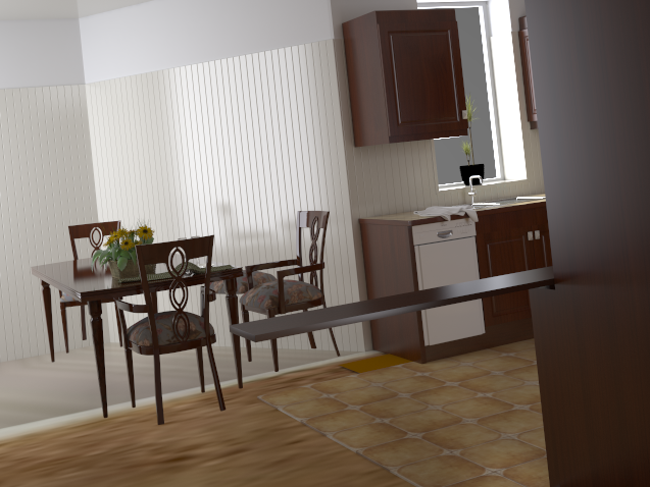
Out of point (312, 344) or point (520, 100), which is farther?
point (520, 100)

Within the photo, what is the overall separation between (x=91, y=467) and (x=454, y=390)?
1.76m

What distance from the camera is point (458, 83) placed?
5.37 m

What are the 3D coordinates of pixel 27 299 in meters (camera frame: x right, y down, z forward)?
(-2.15, 0.40, 6.60)

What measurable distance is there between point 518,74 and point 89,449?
3.69 meters

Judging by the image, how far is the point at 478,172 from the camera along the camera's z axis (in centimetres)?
605

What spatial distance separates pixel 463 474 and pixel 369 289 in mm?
2259

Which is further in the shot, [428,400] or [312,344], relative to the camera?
[312,344]

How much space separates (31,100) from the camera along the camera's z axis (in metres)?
6.53

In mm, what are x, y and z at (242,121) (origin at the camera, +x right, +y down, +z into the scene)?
(-550, -810, 5947)

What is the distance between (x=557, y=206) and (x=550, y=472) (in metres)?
0.83

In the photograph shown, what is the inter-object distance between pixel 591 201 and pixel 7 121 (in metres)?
5.06

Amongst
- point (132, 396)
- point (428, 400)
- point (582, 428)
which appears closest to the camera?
point (582, 428)

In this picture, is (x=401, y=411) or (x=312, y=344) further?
(x=312, y=344)

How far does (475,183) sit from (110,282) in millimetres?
2855

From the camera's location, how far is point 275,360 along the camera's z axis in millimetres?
4505

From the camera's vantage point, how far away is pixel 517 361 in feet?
16.5

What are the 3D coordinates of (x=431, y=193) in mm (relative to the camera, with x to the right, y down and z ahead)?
(687, -329, 5846)

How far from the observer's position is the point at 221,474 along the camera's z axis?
3757mm

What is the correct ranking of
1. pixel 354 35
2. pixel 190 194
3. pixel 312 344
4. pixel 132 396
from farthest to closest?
pixel 190 194
pixel 354 35
pixel 312 344
pixel 132 396

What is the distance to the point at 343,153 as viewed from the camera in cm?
557

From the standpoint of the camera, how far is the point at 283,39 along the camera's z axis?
18.7ft

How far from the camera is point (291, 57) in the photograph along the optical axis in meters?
5.67
